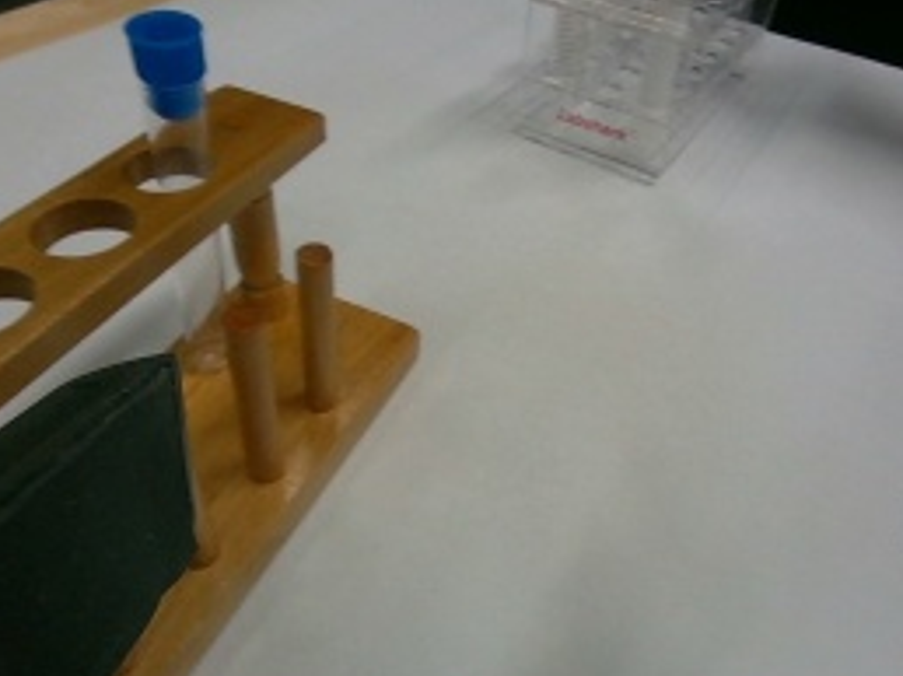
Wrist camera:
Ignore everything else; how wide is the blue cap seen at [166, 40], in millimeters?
14 mm.

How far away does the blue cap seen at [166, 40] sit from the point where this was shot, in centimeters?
16.3 cm.

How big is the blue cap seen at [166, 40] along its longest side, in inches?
0.9 in.

